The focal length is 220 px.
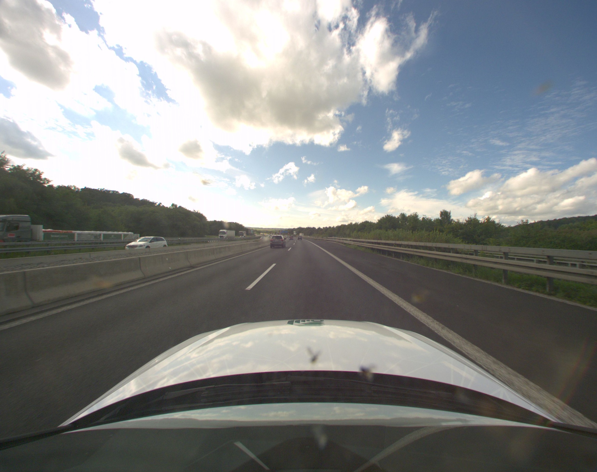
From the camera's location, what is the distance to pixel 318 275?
859 cm

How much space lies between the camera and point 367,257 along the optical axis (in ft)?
51.3

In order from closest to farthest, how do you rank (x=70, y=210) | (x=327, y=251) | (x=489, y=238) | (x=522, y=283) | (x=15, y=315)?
(x=15, y=315), (x=522, y=283), (x=327, y=251), (x=489, y=238), (x=70, y=210)

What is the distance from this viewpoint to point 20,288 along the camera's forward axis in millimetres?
5026

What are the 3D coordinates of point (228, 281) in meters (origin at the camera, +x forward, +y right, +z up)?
(7.77, -2.57, -1.61)

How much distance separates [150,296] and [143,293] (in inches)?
21.2

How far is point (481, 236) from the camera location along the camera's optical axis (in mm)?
33566

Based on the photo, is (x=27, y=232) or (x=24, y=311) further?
(x=27, y=232)

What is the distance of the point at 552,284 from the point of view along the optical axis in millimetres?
6121

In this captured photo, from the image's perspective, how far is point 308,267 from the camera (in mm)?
10833

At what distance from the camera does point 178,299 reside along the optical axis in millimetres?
5542

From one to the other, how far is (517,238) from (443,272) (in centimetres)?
2526

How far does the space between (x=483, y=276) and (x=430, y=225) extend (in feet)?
221

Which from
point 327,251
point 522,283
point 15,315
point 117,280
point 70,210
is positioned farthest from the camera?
point 70,210

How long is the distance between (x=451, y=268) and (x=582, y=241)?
2100 cm

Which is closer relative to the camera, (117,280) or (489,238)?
(117,280)

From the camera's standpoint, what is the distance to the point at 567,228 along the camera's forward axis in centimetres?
6805

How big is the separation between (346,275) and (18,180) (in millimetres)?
46995

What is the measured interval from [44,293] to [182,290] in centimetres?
297

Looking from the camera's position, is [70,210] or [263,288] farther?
[70,210]

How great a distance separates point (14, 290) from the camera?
4.92 metres

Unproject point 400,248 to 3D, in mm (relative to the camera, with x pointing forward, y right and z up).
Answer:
(14811, 6508, -915)

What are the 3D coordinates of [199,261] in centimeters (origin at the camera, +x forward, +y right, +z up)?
(1316, -610, -158)
